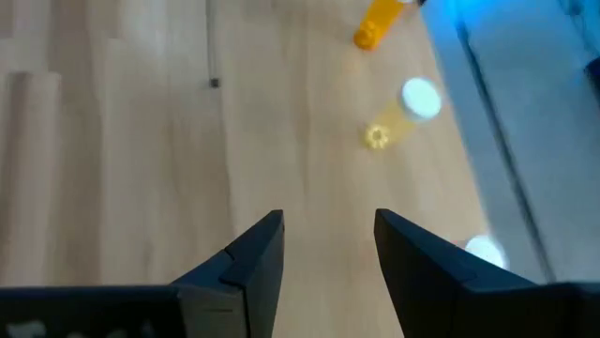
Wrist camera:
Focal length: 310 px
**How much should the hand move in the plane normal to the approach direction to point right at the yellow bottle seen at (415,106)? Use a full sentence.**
The in-plane displacement from the gripper axis to the yellow bottle seen at (415,106) amounts to 2.1 in to the right and 1.1 in up.

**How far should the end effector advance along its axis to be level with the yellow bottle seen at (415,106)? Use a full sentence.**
To be level with the yellow bottle seen at (415,106), the gripper must still advance 3.2 in.

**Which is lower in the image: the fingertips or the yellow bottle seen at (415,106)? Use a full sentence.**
The fingertips are lower in the image.

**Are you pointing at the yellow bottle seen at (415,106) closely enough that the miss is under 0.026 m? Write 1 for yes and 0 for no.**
0

